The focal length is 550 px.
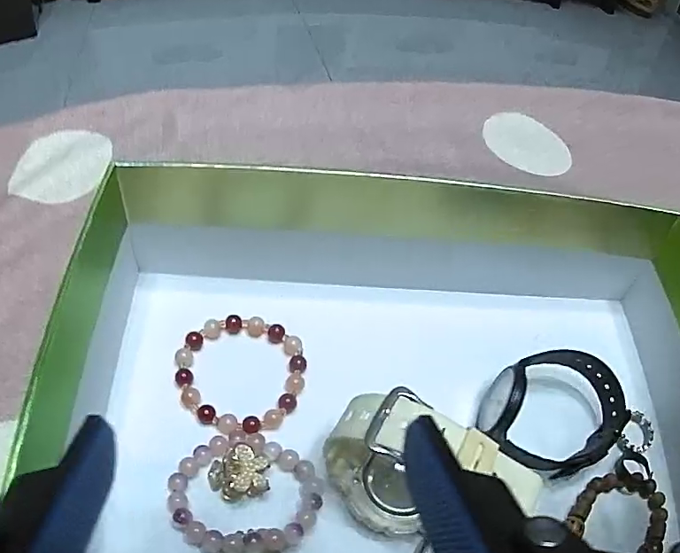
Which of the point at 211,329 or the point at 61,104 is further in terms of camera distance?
the point at 61,104

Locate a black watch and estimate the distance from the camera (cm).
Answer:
(602,393), 23.4 cm

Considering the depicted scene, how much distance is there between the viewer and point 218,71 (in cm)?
121.6

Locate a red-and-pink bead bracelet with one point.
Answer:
(183, 377)

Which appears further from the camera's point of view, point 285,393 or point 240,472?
point 285,393

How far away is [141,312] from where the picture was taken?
9.73 inches

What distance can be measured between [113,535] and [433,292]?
0.190 m

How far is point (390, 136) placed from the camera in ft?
1.188

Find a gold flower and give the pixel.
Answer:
(241, 471)

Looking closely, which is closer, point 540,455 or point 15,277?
point 540,455

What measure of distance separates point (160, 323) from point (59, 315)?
85 millimetres

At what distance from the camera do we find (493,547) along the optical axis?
7.6 cm

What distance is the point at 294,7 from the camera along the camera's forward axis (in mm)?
1480

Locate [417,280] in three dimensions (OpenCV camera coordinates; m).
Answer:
(0.039, 0.002, 0.271)

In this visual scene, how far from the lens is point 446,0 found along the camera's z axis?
165.8cm

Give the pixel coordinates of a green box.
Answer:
(71, 331)

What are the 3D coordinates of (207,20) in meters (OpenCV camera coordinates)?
(-0.350, -0.720, 1.375)

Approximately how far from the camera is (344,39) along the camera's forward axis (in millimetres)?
1384

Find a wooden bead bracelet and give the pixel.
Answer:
[656, 510]

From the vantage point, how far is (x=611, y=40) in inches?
68.05

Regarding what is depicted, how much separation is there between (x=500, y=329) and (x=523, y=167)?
0.488 feet

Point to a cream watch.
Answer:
[367, 462]

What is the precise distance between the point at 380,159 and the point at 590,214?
0.493 ft
